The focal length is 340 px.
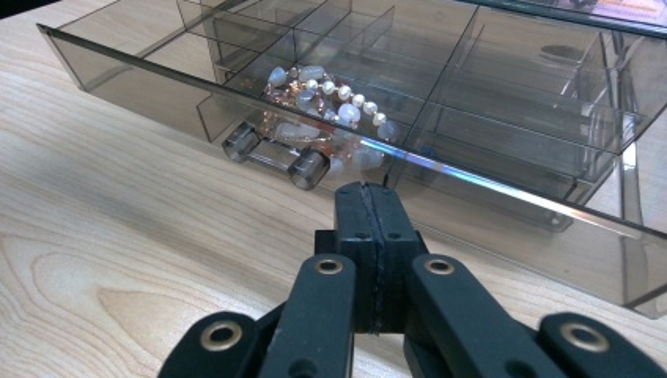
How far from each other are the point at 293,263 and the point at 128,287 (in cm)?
7.8

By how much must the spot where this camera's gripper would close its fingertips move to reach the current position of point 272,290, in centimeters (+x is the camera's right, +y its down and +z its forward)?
(-3.7, 3.9, 4.8)

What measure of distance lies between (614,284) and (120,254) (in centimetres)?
20.1

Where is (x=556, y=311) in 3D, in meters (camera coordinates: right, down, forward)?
(0.105, 0.057, 0.158)

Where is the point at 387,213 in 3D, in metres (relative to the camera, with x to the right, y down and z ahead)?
(0.015, 0.006, 0.090)

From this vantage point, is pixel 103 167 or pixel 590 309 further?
pixel 103 167

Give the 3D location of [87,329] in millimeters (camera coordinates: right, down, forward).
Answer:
(-105, 60, 145)

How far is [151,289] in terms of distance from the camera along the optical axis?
159 mm

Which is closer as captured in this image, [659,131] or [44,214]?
[44,214]

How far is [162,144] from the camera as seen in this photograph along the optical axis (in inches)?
9.02

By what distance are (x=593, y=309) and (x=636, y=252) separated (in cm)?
9.6

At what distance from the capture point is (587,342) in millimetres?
53

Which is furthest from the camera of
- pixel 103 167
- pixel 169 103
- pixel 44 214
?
pixel 103 167

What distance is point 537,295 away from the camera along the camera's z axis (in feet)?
0.53

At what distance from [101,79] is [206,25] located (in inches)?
3.45

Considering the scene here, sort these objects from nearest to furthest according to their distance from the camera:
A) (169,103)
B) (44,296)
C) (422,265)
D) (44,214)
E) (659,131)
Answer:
(422,265) → (169,103) → (44,296) → (44,214) → (659,131)

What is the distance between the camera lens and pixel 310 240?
0.593 feet

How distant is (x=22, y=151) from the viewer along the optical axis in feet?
0.72

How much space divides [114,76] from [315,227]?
11.3 cm

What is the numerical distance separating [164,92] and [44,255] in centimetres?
11.6

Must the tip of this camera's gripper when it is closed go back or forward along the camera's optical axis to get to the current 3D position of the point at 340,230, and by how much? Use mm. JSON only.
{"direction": "back", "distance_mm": 29}

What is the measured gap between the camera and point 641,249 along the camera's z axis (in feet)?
0.28

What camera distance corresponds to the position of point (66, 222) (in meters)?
0.18

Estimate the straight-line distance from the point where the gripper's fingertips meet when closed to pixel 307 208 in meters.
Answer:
0.09

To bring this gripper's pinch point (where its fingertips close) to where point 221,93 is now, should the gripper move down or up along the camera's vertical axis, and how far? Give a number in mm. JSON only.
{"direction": "up", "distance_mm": 40}

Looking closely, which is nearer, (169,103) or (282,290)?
(169,103)

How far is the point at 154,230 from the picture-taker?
0.594ft
